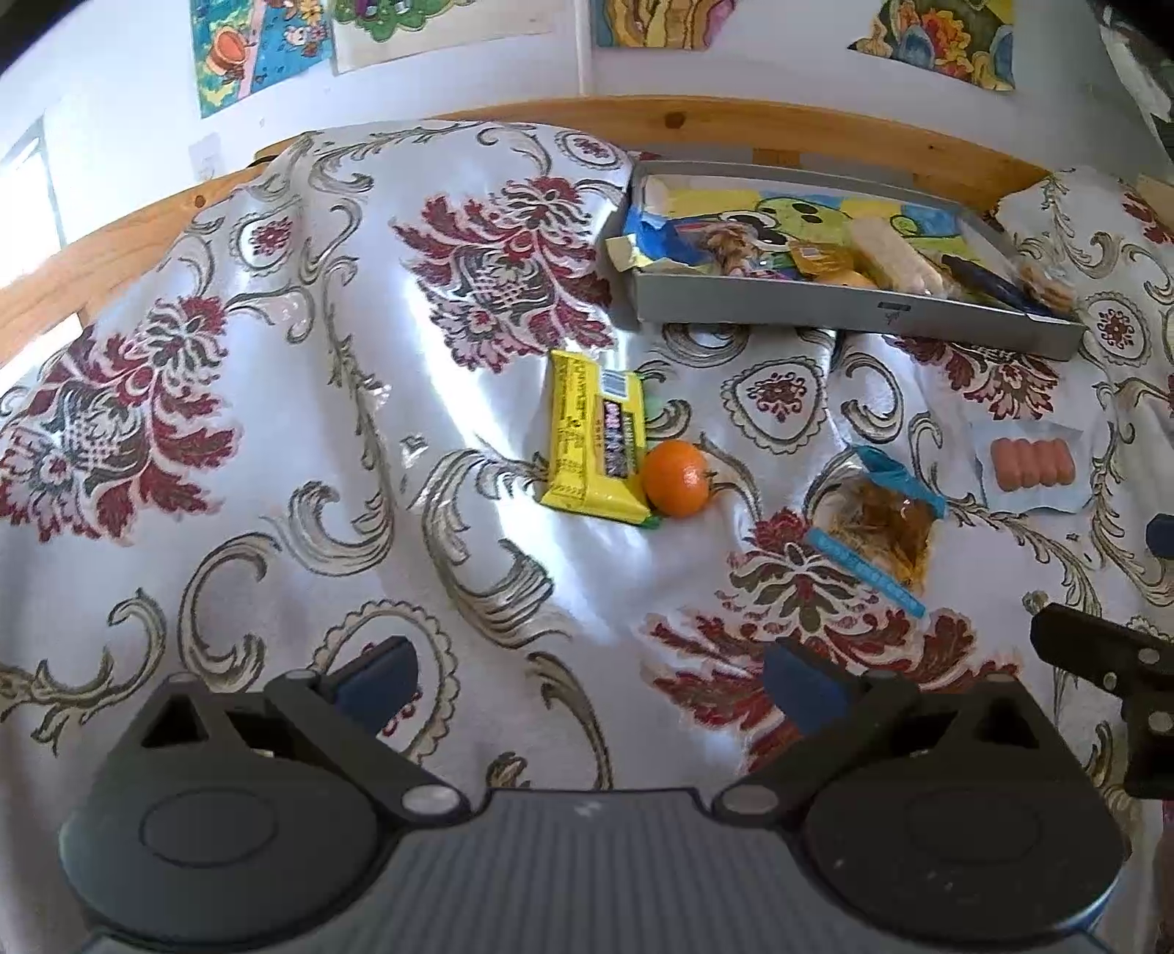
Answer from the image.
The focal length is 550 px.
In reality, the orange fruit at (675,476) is 32mm wide.
